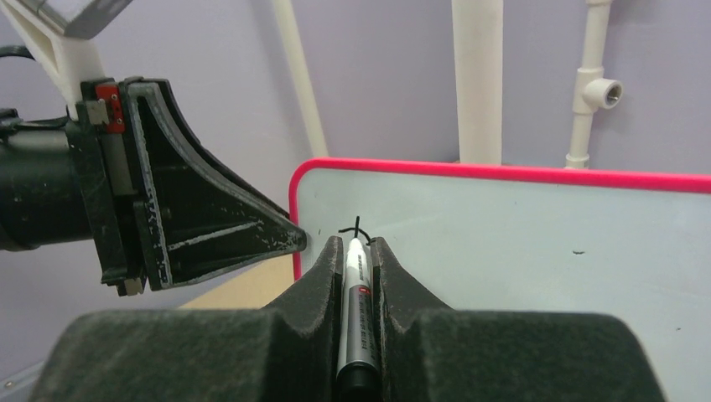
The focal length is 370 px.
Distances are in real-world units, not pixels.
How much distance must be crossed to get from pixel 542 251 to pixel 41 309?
2.053ft

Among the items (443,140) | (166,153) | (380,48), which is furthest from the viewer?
(443,140)

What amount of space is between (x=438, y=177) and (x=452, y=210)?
17 mm

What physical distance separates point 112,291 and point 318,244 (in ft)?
1.544

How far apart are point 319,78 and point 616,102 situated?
0.433 metres

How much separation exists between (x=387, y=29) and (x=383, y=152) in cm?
21.0

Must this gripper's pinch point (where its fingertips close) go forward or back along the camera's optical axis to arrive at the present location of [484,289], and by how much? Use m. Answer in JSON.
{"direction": "forward", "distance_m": 0.024}

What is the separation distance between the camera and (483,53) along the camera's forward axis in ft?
0.613

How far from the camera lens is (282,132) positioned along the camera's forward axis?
574 mm

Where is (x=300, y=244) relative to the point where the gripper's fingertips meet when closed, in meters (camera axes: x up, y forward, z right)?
(0.003, 0.072, -0.035)

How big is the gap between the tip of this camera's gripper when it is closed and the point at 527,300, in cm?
7.8

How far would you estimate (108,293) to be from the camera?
0.529 m

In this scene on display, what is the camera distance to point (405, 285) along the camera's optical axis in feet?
0.338

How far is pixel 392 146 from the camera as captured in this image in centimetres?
69.5

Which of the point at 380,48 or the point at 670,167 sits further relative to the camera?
the point at 380,48

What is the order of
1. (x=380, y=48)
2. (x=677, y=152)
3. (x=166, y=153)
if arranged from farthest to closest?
(x=380, y=48) > (x=677, y=152) > (x=166, y=153)

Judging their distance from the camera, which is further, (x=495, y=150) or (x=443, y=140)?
(x=443, y=140)

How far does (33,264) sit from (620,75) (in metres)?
0.828

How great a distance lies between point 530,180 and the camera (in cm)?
15.5

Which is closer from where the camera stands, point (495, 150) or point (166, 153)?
point (166, 153)

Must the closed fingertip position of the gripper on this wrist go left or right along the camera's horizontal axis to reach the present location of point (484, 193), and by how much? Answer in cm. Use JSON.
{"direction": "right", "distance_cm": 5.7}

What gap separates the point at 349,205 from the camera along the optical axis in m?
0.208

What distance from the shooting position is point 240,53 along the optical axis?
503 mm

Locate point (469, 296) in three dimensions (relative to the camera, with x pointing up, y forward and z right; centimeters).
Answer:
(-4.4, 17.6, 5.2)

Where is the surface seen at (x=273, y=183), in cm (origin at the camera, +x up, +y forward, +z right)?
(3.7, 59.6, -14.5)

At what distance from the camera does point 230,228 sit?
0.638 feet

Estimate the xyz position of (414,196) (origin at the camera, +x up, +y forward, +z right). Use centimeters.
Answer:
(0.5, 18.5, 2.6)
